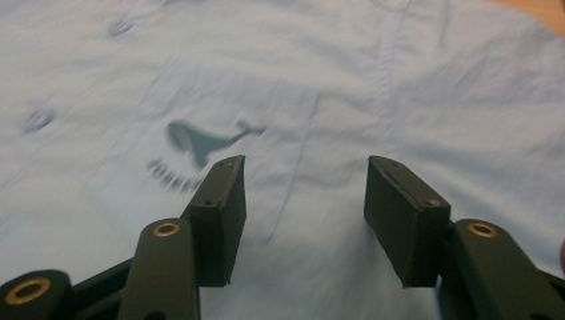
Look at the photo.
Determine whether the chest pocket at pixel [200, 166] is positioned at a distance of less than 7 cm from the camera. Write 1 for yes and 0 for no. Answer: 0
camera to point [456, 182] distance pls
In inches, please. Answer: That's 4 in.
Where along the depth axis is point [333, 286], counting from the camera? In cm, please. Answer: Close to 9 cm.
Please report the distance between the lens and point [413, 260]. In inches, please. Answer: About 3 in from the camera.
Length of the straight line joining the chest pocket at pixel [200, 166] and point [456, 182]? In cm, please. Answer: ~10 cm
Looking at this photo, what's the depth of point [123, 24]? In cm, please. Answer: I'd say 19 cm.
